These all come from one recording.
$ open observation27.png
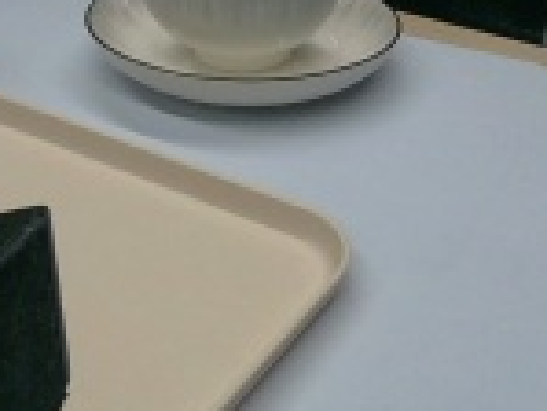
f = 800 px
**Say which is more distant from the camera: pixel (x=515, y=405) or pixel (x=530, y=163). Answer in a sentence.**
Between pixel (x=530, y=163) and pixel (x=515, y=405), the one that lies farther from the camera is pixel (x=530, y=163).

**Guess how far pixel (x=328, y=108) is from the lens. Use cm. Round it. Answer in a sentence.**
From where the picture was taken, pixel (x=328, y=108) is about 44 cm away.

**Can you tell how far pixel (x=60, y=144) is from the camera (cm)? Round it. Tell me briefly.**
The range from the camera to pixel (x=60, y=144) is 39 cm.

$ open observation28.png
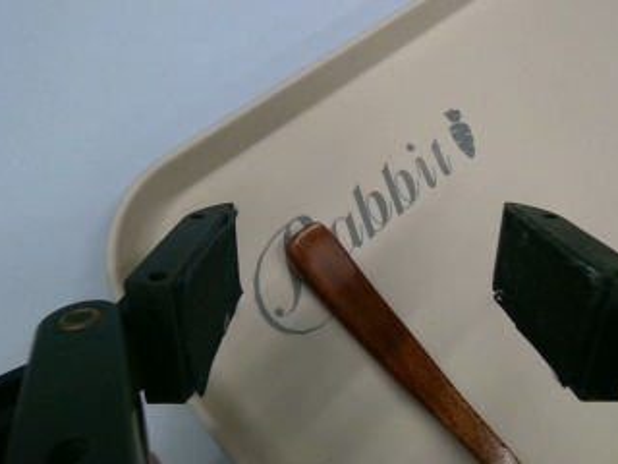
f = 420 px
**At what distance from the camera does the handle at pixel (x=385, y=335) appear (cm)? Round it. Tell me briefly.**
The depth of the handle at pixel (x=385, y=335) is 13 cm.

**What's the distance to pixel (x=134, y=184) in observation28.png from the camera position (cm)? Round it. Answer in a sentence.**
From the lens, pixel (x=134, y=184) in observation28.png is about 12 cm away.

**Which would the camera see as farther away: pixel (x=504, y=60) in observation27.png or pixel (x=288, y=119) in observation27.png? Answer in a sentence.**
Between pixel (x=504, y=60) in observation27.png and pixel (x=288, y=119) in observation27.png, the object deeper in the scene is pixel (x=504, y=60) in observation27.png.

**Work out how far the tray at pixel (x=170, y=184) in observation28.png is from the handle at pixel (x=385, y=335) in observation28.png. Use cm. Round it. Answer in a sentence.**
The real-world distance between the tray at pixel (x=170, y=184) in observation28.png and the handle at pixel (x=385, y=335) in observation28.png is approximately 8 cm.

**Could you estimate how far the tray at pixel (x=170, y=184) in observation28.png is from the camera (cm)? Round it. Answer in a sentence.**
The tray at pixel (x=170, y=184) in observation28.png is at a depth of 13 cm.

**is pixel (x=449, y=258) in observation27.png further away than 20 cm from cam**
yes

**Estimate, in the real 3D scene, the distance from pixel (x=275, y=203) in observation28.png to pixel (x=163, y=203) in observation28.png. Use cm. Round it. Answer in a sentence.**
The actual distance between pixel (x=275, y=203) in observation28.png and pixel (x=163, y=203) in observation28.png is close to 3 cm.

